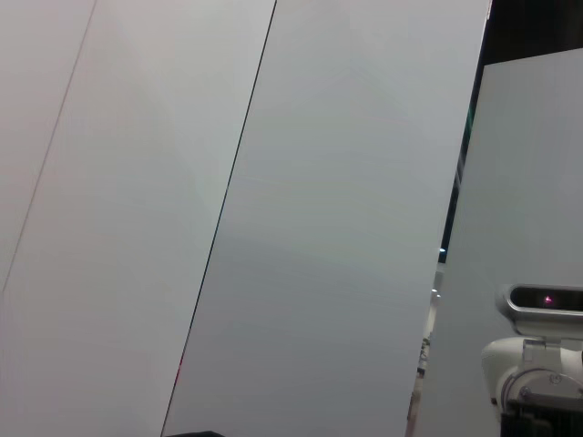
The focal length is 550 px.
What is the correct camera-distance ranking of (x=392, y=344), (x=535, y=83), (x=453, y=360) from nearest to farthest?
(x=392, y=344) < (x=453, y=360) < (x=535, y=83)

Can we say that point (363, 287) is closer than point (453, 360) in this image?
Yes

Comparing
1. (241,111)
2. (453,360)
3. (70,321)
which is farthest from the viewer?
(453,360)

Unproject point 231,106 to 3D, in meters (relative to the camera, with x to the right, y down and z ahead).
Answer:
(-0.096, -0.205, 0.992)

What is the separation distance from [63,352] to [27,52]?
36.8 cm

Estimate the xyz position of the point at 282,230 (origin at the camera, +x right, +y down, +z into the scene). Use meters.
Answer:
(-0.005, 0.017, 0.961)

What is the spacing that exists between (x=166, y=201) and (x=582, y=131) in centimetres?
114.5

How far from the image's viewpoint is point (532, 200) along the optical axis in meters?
1.454

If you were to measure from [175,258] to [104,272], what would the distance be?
150 mm

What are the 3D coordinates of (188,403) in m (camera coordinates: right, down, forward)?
(-0.161, 0.302, 0.923)

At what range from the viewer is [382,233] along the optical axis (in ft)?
3.028

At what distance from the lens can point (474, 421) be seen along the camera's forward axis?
1.311 metres

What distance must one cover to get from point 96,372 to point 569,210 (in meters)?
1.178

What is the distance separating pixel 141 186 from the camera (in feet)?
2.652

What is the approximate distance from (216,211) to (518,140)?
0.974m

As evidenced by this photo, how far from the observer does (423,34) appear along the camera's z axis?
1.005 m

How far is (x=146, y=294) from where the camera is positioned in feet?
2.752

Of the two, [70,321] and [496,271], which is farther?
[496,271]

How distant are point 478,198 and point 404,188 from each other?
684 millimetres

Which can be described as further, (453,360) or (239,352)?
(453,360)

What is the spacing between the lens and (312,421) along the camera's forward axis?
0.868 metres

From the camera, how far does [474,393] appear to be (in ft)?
4.371

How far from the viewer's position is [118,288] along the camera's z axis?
786 mm
